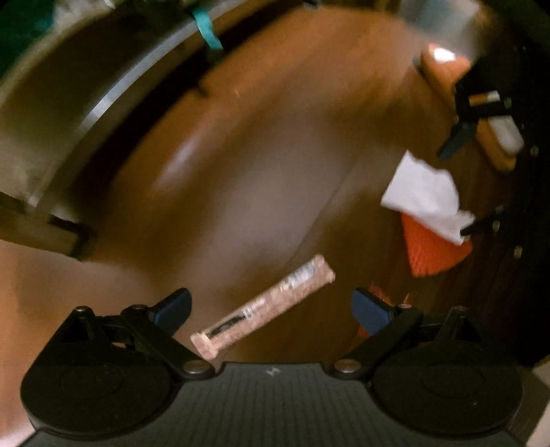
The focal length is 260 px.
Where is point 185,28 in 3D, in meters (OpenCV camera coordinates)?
(-0.092, -0.215, 0.203)

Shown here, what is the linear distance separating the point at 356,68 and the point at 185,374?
0.434 metres

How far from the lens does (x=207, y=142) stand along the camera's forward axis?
11.69 inches

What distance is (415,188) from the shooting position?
0.282 meters

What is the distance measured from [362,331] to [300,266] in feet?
0.335

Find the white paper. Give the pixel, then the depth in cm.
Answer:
[424, 195], 27.5 cm

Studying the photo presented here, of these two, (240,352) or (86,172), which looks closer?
(240,352)

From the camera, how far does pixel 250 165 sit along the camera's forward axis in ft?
0.959

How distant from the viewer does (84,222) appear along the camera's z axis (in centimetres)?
27.0

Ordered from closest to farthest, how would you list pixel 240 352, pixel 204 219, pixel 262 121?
1. pixel 240 352
2. pixel 204 219
3. pixel 262 121

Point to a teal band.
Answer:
(206, 28)

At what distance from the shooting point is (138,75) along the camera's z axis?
191 millimetres

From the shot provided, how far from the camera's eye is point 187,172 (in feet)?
0.945

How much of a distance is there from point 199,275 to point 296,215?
4.89 inches

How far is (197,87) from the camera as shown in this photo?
12.41 inches

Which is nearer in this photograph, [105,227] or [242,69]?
[105,227]

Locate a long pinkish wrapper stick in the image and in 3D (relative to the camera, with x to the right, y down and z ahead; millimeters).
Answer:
(264,306), at (-8, 81, 259)

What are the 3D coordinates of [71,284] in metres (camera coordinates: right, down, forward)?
(-0.258, 0.072, 0.252)

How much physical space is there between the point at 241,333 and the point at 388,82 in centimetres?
41.4

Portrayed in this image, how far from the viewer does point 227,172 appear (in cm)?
28.9
